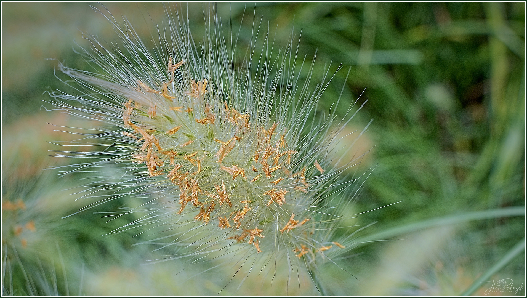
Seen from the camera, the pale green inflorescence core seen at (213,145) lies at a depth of 10.4 cm.
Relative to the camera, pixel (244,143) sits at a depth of 10.5 cm.
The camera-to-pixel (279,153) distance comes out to 10.5 cm.
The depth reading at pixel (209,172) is 10.3 cm.
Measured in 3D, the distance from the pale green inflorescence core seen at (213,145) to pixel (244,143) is 0.8 cm.
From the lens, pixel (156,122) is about 9.9 cm away.
